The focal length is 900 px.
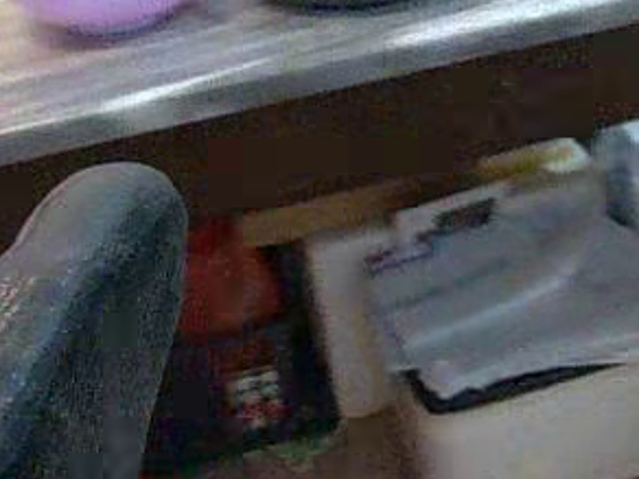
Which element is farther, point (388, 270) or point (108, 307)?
point (388, 270)

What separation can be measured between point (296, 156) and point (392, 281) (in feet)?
1.832

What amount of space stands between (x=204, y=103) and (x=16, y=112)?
0.293 ft

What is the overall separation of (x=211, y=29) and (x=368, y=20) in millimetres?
88

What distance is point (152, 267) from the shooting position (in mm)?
93

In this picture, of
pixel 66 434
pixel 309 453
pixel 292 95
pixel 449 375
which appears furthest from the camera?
pixel 309 453

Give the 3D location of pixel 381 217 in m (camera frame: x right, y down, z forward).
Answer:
(0.074, -0.026, 1.037)

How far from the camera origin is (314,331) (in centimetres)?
113.8

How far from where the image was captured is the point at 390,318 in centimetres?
95.3

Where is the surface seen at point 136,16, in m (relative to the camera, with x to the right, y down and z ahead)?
(-0.098, -0.121, 0.480)

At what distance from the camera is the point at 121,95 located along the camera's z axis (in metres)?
0.430

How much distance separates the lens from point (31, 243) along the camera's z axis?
0.083 meters

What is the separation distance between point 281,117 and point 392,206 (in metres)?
0.587

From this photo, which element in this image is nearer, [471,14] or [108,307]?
[108,307]

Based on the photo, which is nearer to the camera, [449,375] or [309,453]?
[449,375]

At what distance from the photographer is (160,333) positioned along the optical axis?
0.098 metres

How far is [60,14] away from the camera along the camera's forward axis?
1.564ft

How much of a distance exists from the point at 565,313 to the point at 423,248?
0.608 ft

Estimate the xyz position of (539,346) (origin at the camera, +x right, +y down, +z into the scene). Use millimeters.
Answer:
(228, 111, 916)

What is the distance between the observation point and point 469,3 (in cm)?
46.3

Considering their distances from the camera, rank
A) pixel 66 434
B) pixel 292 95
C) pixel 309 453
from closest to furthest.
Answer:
pixel 66 434, pixel 292 95, pixel 309 453

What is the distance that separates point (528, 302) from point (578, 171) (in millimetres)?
237

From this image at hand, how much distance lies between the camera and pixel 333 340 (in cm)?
110.0
